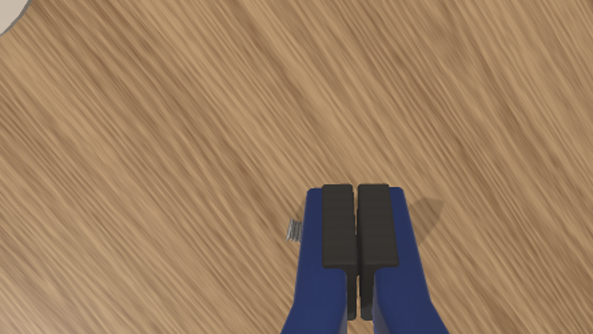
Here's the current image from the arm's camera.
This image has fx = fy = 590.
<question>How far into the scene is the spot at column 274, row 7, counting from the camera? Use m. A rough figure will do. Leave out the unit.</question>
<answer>0.23</answer>
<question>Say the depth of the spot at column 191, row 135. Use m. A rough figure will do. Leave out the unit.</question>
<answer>0.24</answer>
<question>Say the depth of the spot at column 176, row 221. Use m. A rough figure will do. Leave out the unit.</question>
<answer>0.25</answer>
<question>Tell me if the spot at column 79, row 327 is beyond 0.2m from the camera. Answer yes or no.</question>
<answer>Yes</answer>
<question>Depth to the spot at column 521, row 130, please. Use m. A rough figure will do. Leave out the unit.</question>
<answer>0.24</answer>
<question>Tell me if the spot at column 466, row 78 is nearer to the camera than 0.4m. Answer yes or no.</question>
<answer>Yes</answer>
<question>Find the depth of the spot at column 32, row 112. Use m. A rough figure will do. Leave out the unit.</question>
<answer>0.24</answer>
